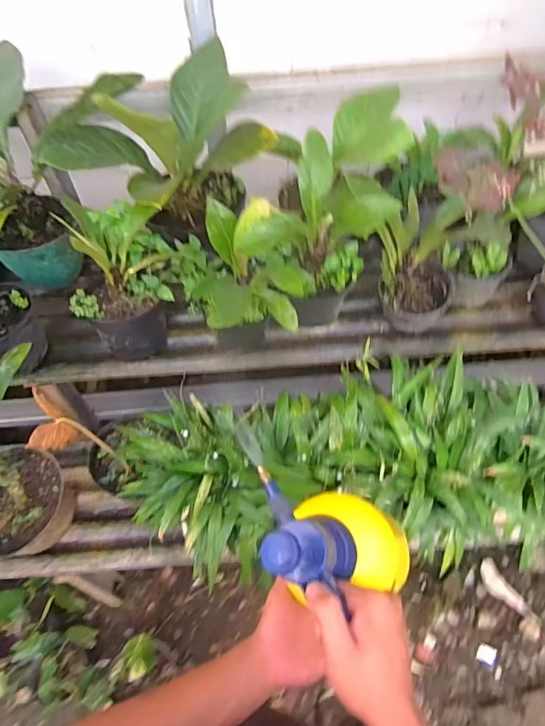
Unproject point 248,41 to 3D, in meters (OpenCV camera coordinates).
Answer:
(-0.073, -1.001, 1.435)

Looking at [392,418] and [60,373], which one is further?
[60,373]

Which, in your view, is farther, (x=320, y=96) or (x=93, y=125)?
(x=320, y=96)

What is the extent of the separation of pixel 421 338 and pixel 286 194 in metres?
0.53

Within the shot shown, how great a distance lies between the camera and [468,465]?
94.0cm

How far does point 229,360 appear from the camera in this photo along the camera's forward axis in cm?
110.6

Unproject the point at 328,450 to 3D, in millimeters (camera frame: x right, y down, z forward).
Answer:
(117, 184, 970)

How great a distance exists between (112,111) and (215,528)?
0.82 meters

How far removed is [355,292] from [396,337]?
21.7 cm

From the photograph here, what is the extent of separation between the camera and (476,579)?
4.942ft

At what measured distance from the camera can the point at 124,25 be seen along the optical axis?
1405mm

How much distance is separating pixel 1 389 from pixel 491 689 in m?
1.48

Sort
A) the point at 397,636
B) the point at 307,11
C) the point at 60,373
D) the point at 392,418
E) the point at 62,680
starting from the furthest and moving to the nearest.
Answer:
the point at 307,11 > the point at 62,680 > the point at 60,373 > the point at 392,418 > the point at 397,636

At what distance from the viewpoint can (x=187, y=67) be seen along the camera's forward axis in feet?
3.71

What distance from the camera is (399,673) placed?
368mm

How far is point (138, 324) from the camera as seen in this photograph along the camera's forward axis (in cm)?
104.8

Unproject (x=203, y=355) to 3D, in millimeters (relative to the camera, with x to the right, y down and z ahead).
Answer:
(-165, -19, 1107)

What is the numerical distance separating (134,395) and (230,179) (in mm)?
684

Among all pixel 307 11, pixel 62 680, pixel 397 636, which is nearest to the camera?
pixel 397 636

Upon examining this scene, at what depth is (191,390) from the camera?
108.5cm

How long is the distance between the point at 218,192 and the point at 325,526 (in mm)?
952

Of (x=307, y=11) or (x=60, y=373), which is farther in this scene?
(x=307, y=11)

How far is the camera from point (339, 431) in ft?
3.18
